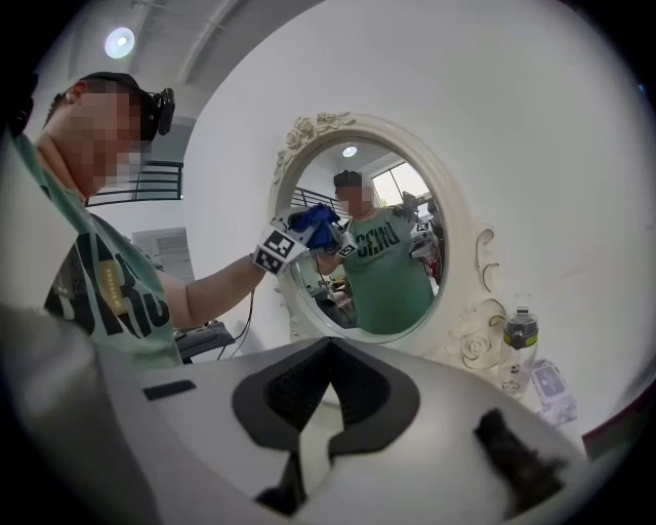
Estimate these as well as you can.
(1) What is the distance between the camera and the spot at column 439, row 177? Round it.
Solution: Close to 22 cm.
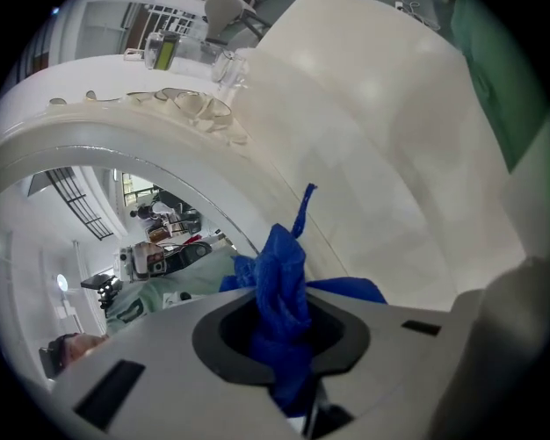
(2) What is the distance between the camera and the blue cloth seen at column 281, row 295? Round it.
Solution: Close to 8 cm.
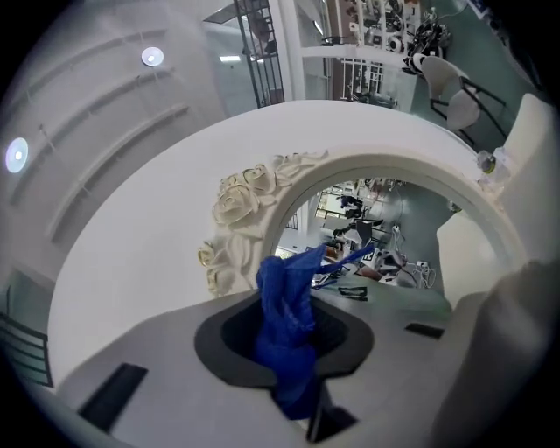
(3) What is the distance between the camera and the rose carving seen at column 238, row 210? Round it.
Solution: Close to 14 cm.
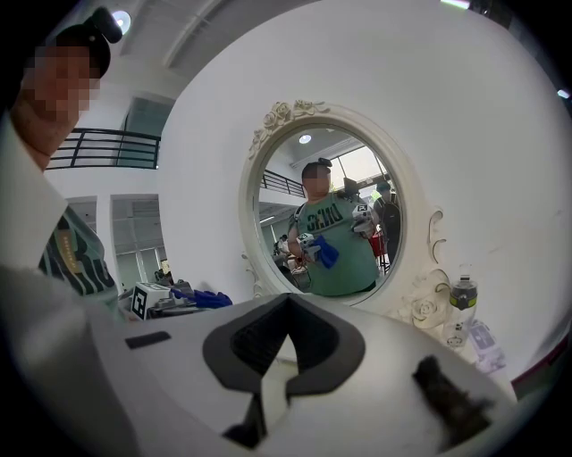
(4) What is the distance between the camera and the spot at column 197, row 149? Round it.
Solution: Close to 62 cm.
